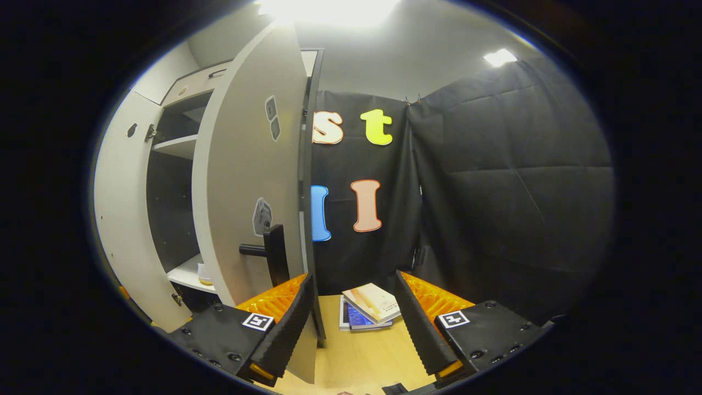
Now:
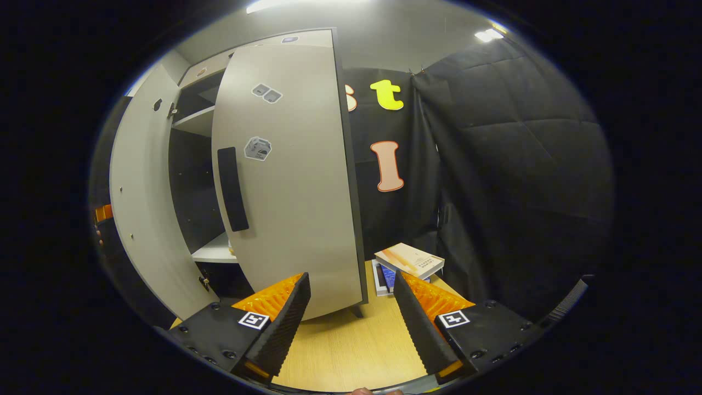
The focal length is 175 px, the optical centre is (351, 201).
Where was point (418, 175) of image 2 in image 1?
[397, 217]
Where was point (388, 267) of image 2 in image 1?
[353, 306]
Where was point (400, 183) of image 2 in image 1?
[378, 224]
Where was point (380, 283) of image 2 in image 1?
[344, 320]
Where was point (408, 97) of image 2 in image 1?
[399, 131]
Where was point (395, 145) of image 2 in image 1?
[377, 184]
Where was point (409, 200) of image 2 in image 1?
[386, 242]
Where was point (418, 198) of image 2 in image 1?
[395, 240]
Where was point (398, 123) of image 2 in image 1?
[384, 160]
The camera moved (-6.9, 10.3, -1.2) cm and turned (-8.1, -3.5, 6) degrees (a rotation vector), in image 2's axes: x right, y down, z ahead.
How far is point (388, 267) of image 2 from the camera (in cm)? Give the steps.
Same point in image 1: (353, 306)
Lens distortion: too large to triangulate
Estimated depth ≈ 69.1 cm
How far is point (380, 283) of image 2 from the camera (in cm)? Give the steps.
Same point in image 1: (344, 320)
Lens distortion: too large to triangulate
Estimated depth ≈ 63.5 cm
